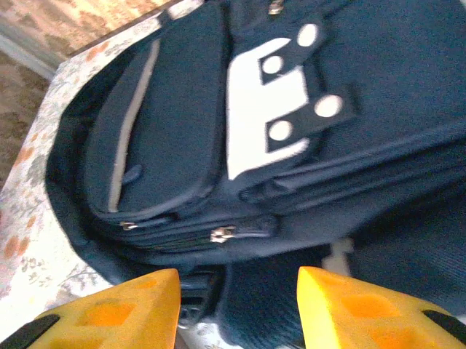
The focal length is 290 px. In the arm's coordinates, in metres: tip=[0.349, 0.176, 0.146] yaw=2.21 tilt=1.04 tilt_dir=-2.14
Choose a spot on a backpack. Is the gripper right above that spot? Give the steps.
Backpack: pixel (261, 130)
Going straight down, the gripper lands at: (295, 295)
Error right in the picture ~ -0.013 m
Error up in the picture ~ 0.103 m
Picture right, in the arm's axes = (cos(yaw), sin(yaw)) = (cos(2.21), sin(2.21)) = (-0.597, 0.803)
Picture up, in the arm's axes = (-sin(yaw), cos(yaw)) = (-0.803, -0.597)
Move = error right * picture right + error up * picture up = -0.013 * (-0.597, 0.803) + 0.103 * (-0.803, -0.597) = (-0.075, -0.072) m
New position = tip + move = (0.349, 0.176) + (-0.075, -0.072) = (0.274, 0.104) m
Distance to move = sqrt((-0.075)**2 + (-0.072)**2) = 0.104 m
Lined up (within 0.02 m)? 0.104 >= 0.02, so no
